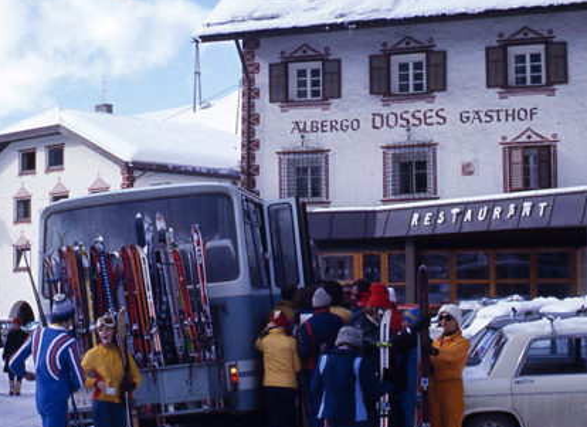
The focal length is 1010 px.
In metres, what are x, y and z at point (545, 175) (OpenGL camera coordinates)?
(7.32, 1.11, -29.46)

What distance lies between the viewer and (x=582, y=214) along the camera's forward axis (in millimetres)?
26973

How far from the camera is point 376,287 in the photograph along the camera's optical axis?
953cm

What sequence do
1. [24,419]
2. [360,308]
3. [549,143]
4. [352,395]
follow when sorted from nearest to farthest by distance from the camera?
1. [352,395]
2. [360,308]
3. [24,419]
4. [549,143]

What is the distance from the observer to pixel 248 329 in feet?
35.8

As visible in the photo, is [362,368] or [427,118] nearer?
[362,368]

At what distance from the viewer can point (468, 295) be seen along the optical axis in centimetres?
3054

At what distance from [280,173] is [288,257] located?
1881 cm

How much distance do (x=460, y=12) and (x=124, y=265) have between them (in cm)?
2113

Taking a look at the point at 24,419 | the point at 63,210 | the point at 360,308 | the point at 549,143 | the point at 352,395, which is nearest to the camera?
the point at 352,395

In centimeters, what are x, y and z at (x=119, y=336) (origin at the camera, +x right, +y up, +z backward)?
(-149, -106, -869)

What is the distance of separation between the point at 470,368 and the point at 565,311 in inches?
282

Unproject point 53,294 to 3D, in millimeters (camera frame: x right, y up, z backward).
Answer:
(-2631, -885, -11114)

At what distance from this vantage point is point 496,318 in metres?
17.5

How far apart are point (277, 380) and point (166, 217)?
2.35 metres

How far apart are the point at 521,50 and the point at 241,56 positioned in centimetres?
862

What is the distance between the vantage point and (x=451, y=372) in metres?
8.72

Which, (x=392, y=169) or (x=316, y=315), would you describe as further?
(x=392, y=169)

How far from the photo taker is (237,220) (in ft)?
36.8

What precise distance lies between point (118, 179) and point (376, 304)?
3519cm

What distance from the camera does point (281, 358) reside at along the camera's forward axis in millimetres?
10473

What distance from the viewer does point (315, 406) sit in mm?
9564

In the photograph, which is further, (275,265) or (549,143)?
(549,143)
